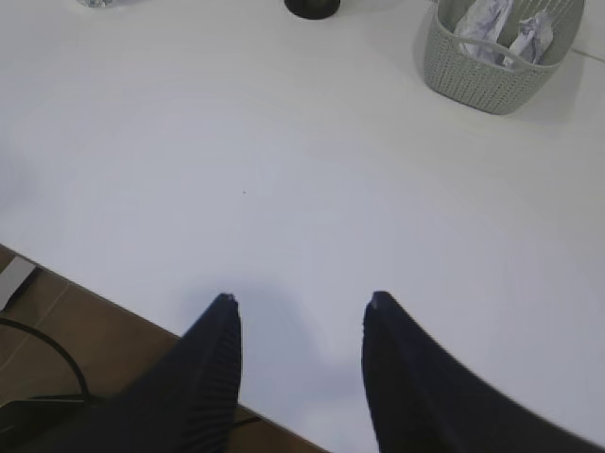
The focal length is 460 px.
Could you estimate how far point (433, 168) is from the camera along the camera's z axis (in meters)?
0.527

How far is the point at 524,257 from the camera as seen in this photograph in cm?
47.5

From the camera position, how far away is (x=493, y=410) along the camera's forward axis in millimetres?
69

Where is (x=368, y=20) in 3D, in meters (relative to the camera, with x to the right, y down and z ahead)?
(0.089, -0.262, 0.648)

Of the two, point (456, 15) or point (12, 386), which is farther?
point (12, 386)

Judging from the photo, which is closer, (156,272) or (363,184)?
(156,272)

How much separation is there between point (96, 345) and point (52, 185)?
859 millimetres

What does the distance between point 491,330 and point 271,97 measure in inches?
13.90

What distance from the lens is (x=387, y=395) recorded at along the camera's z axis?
3.76 inches

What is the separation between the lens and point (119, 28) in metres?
0.608

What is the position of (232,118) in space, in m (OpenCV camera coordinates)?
(-0.084, -0.106, 0.544)

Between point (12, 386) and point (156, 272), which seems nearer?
point (156, 272)

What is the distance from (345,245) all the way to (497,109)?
0.851 ft

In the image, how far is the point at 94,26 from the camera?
0.606 metres

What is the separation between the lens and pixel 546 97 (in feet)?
1.950

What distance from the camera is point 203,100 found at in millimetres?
556

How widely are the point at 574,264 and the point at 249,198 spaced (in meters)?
0.339
